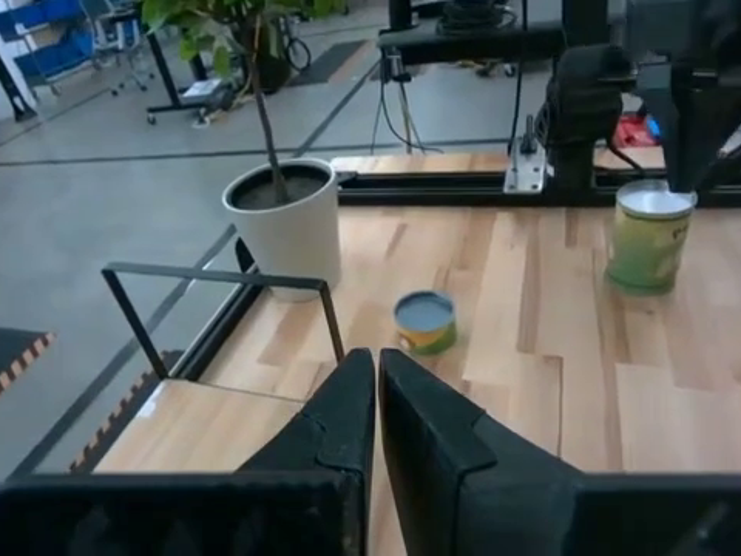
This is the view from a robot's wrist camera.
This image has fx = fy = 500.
Measuring distance in pixels from the image's bottom edge, which of the short metal can located at (423, 309) or the green can located at (653, 210) is farther?
The green can.

Pushing the short metal can located at (423, 309) away from the green can located at (653, 210): right or left, camera view?
Left.

If you swept your eyes up from the bottom edge of the picture, which of the green can located at (653, 210) or the short metal can located at (423, 309) would you come to first?
The short metal can.

If a hand at the photo's centre retreats from the green can located at (653, 210), does it go left or right?
Left.

